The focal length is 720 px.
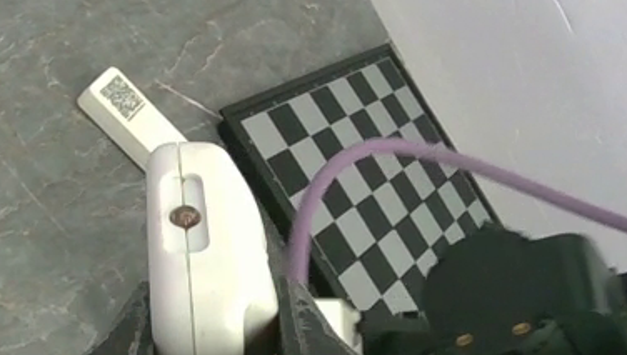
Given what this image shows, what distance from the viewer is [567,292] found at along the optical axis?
0.281 m

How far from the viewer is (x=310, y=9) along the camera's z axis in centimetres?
76.8

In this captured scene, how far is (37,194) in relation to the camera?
0.425 m

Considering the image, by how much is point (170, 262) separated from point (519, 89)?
2.559 ft

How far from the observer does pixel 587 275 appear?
28.4 centimetres

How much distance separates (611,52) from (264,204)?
43.5 centimetres

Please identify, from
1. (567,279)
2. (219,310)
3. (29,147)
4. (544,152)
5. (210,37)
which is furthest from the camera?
(544,152)

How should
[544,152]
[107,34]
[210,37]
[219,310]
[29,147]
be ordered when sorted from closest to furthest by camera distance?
[219,310] < [29,147] < [107,34] < [210,37] < [544,152]

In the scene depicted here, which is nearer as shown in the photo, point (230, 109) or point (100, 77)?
point (100, 77)

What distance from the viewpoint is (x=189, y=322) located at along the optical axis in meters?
0.109

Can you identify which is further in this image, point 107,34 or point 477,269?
point 107,34

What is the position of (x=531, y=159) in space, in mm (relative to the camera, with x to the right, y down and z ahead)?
(242, -20, 851)

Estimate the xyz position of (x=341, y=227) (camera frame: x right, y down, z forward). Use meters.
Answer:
(0.020, 0.041, 0.597)

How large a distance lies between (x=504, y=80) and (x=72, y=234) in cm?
57.2

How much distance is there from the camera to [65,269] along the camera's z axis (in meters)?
0.417

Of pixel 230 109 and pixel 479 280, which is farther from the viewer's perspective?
pixel 230 109

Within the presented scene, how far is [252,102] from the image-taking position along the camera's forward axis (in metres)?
0.587

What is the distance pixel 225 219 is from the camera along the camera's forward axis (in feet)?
0.389

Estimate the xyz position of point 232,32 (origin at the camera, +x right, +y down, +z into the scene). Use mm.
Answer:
(-75, -130, 648)

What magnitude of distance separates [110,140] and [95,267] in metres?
0.098

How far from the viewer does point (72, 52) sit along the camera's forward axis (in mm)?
498

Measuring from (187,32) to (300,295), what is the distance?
0.502 meters

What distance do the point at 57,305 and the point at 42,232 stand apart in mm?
46
